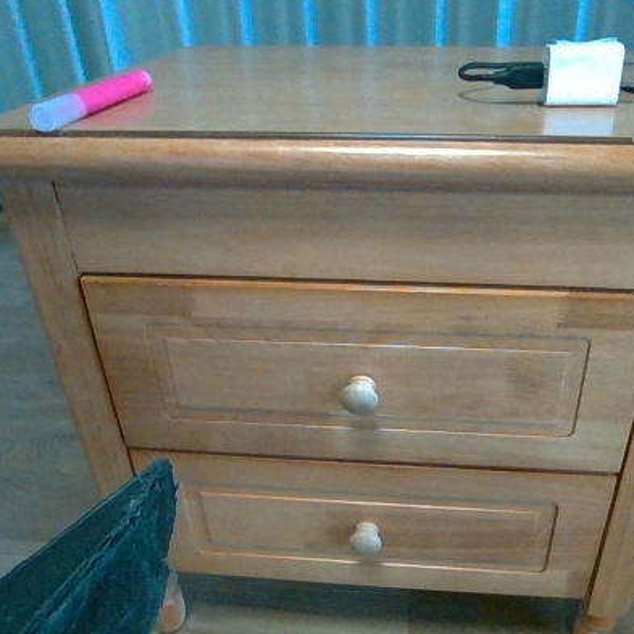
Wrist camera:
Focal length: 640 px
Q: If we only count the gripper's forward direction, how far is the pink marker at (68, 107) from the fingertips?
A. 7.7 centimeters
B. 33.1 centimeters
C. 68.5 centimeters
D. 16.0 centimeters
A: B
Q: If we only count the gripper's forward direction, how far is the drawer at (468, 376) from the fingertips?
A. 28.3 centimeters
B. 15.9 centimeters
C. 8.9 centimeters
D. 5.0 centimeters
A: A
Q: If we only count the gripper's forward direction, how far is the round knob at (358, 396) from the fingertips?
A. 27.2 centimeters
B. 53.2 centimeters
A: A
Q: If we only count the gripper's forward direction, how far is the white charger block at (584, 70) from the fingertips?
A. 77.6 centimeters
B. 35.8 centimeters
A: B
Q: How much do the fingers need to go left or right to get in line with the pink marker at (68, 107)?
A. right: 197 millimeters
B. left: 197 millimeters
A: B
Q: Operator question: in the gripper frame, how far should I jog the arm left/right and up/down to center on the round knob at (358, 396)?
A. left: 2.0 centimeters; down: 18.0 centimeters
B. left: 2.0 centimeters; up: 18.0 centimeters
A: A
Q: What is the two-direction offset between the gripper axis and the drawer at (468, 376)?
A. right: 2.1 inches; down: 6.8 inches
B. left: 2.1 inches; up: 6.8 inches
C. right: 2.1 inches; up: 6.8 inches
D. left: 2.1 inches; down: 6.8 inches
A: A
